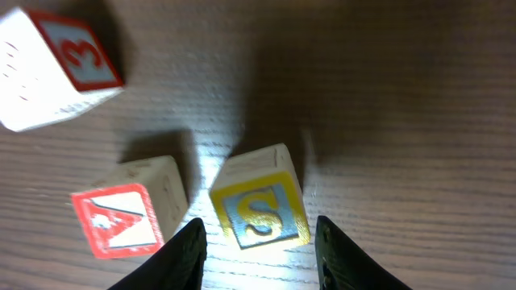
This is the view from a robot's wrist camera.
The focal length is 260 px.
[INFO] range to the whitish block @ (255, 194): 9cm
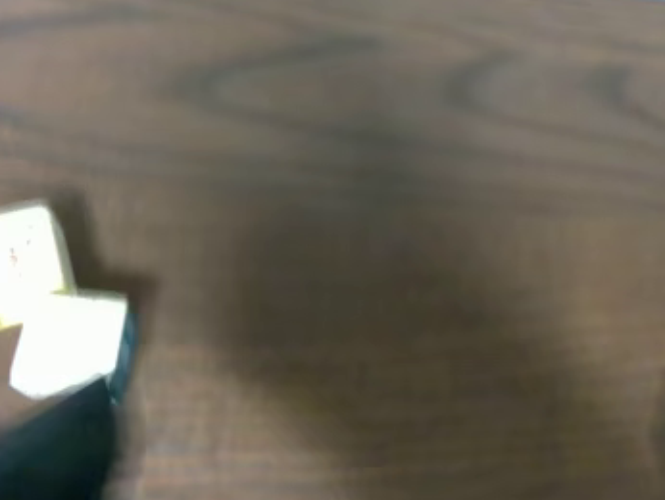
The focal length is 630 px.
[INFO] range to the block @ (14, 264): 21cm
